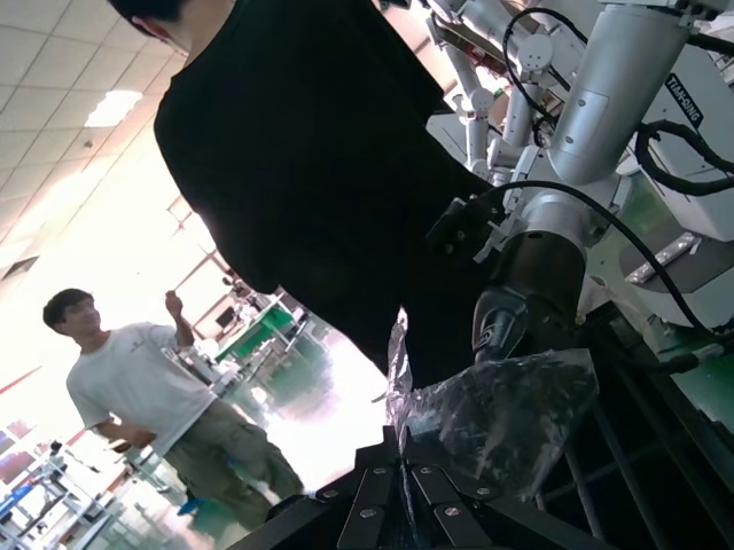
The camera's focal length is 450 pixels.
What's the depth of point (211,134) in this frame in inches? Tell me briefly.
Looks like 24.6 in.
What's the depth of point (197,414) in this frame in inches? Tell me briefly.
Somewhere near 89.2 in.
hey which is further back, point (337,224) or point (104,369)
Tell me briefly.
Point (104,369).
